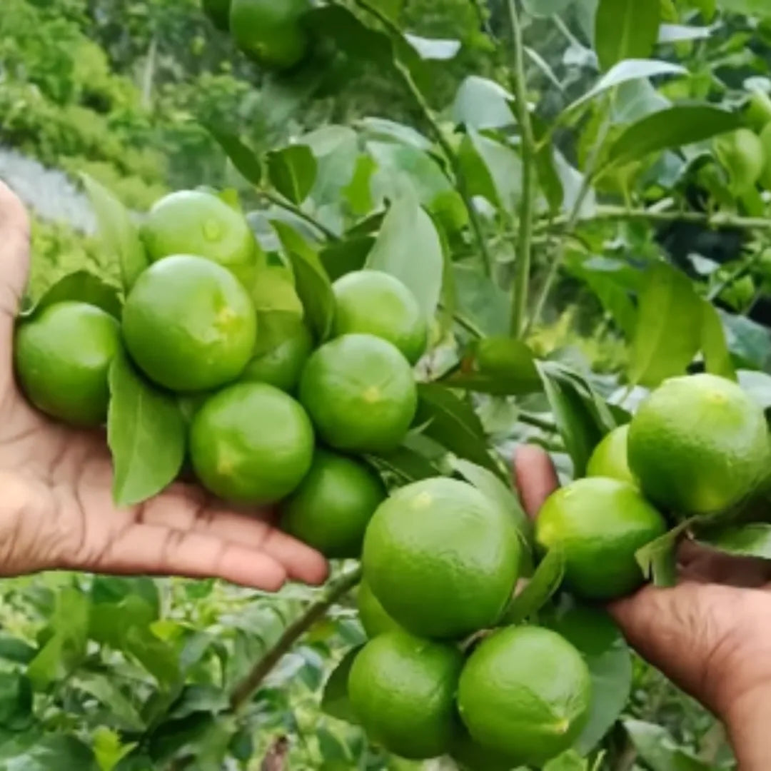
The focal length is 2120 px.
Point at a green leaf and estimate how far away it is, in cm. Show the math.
Pixel: (143, 435)
Edges: (123, 354), (148, 497)
Size in the image = √((148 - 123)² + (497 - 354)²) = 145 px
Physical size ≈ 5.6 cm
Distance from the camera = focal length · physical size / size in the image = 2120 · 5.6 / 145 = 81.9 cm
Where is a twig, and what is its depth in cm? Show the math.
Pixel: (292, 637)
Edges: (230, 707), (357, 567)
Size in the image = √((357 - 230)² + (707 - 567)²) = 189 px
Physical size ≈ 9.1 cm
Distance from the camera = focal length · physical size / size in the image = 2120 · 9.1 / 189 = 102.1 cm
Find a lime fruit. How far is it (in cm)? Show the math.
Pixel: (442, 557)
Edges: (398, 490), (485, 627)
Size in the image = √((485 - 398)² + (627 - 490)²) = 162 px
Physical size ≈ 5.9 cm
Distance from the camera = focal length · physical size / size in the image = 2120 · 5.9 / 162 = 77.2 cm
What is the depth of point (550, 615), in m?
0.812
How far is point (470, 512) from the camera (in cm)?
77.8
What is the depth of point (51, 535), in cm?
89.4
